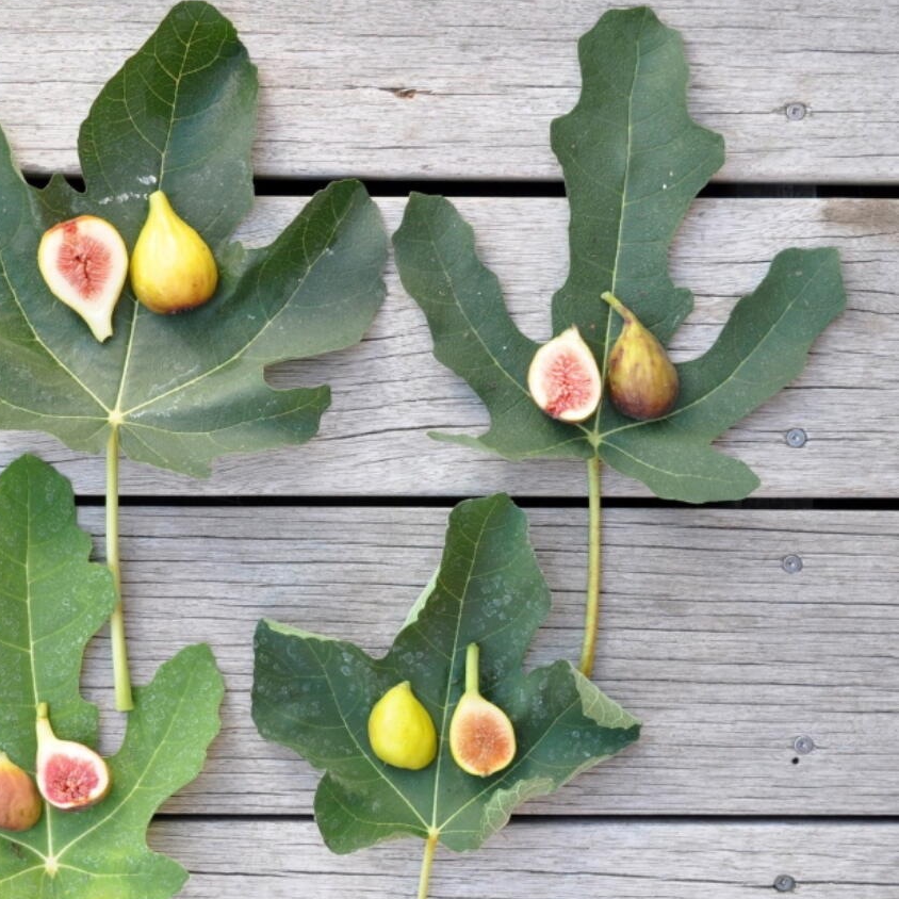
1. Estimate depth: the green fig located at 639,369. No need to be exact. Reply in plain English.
As far as I can tell, the green fig located at 639,369 is 844 millimeters from the camera.
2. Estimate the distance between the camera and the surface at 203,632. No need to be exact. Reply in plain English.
The depth of the surface at 203,632 is 884 millimeters.
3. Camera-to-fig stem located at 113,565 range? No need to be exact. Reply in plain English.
Seen from the camera, the fig stem located at 113,565 lies at a depth of 871 millimeters.
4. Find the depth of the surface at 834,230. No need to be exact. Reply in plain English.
The z-distance from the camera to the surface at 834,230 is 878 millimeters.
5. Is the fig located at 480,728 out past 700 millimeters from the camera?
Yes.
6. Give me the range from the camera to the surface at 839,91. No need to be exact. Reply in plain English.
Looking through the camera, the surface at 839,91 is about 881 millimeters away.
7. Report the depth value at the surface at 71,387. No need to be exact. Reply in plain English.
The range from the camera to the surface at 71,387 is 860 millimeters.
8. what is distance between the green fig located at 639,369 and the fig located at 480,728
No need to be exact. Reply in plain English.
Going straight from the green fig located at 639,369 to the fig located at 480,728 covers 173 millimeters.
